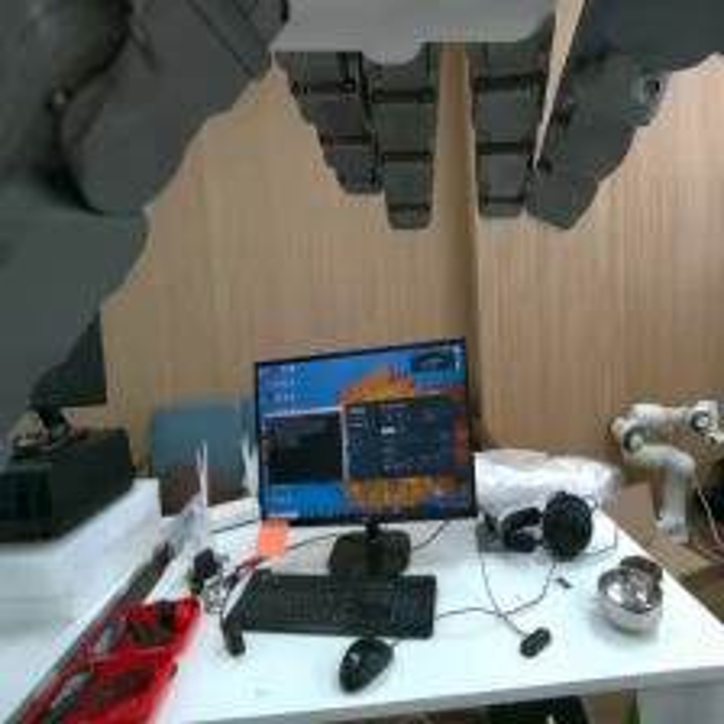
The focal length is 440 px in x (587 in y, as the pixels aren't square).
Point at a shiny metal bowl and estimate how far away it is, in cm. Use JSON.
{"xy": [631, 602], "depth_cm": 79.6}
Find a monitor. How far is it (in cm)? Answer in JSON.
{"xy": [366, 437], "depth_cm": 110.3}
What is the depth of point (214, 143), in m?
2.670
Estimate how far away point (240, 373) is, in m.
2.789
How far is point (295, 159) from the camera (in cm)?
269.7
